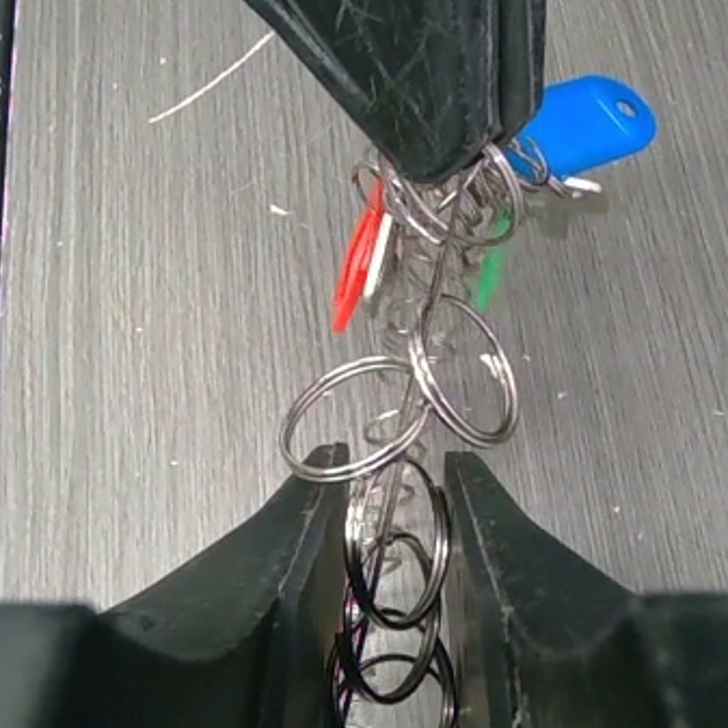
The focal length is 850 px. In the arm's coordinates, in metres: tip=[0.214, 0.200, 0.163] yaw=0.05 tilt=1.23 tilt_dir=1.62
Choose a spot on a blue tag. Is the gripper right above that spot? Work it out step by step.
Blue tag: at (588, 124)
Spot straight below the gripper: (411, 572)
Error right in the picture: about 0.041 m
Error up in the picture: about 0.076 m
Picture right, in the arm's axes = (cos(yaw), sin(yaw)) = (cos(0.05), sin(0.05)) = (0.999, 0.050)
Picture up, in the arm's axes = (-sin(yaw), cos(yaw)) = (-0.050, 0.999)
Move = error right * picture right + error up * picture up = 0.041 * (0.999, 0.050) + 0.076 * (-0.050, 0.999) = (0.037, 0.078) m
Target = tip + move = (0.214, 0.200) + (0.037, 0.078) = (0.251, 0.278) m
Distance to move = sqrt(0.037^2 + 0.078^2) = 0.086 m
Lined up (within 0.02 m)? 0.086 >= 0.02, so no
